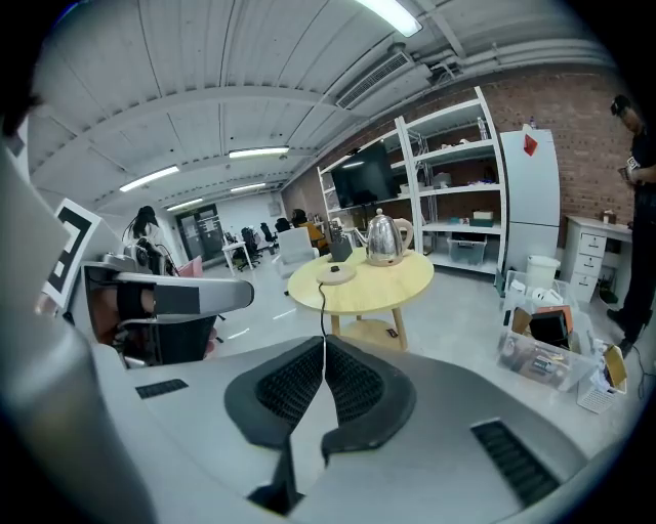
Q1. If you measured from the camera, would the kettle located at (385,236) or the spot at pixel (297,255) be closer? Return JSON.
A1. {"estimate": "kettle located at (385,236)"}

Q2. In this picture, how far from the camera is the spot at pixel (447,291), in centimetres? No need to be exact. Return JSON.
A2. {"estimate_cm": 136}

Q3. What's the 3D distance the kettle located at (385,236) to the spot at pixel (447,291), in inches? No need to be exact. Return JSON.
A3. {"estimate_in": 54}

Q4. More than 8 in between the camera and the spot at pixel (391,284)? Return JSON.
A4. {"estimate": true}

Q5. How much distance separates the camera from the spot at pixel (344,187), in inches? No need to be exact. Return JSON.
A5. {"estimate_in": 94}

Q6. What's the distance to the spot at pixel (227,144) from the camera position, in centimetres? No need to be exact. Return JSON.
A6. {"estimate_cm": 246}

